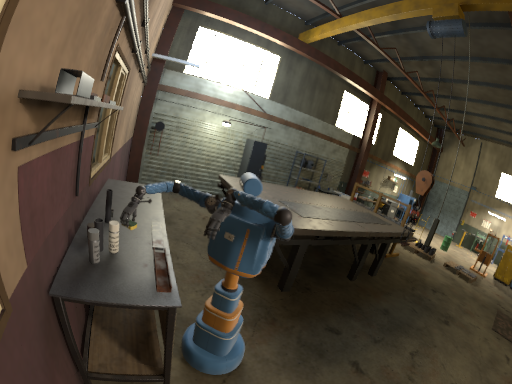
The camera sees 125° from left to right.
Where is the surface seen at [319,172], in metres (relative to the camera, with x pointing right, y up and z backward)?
(2.071, 0.636, -7.478)

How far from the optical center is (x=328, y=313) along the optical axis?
2790 millimetres

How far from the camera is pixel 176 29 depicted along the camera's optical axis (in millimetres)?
4563

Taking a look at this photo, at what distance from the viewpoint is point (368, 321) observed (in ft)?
8.90

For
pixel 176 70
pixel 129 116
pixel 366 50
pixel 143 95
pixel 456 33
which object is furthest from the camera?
pixel 366 50

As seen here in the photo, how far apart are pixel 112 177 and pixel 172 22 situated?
419.1 centimetres

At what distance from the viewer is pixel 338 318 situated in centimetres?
271.0

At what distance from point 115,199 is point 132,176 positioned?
3.76m

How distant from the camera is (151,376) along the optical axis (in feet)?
3.87

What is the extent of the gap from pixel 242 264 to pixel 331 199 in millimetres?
4472

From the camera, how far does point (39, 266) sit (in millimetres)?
679

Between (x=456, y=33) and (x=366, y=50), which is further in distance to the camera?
(x=366, y=50)

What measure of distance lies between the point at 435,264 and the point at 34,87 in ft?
28.30

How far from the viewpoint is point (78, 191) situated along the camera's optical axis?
1213mm

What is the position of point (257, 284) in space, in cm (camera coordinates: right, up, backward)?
(2.1, -129.7, -313.3)

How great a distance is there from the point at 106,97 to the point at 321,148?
301.47 inches

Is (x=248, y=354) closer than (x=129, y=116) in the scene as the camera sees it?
Yes

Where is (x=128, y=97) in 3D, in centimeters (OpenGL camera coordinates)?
(-184.7, 136.9, -288.0)

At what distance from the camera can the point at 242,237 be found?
141.9 centimetres

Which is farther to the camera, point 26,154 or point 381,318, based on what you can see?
point 381,318

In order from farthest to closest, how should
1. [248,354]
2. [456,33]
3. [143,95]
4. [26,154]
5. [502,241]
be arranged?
1. [502,241]
2. [143,95]
3. [456,33]
4. [248,354]
5. [26,154]

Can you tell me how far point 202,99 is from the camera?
574.1cm

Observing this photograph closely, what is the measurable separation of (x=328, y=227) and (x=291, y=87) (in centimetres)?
517.6
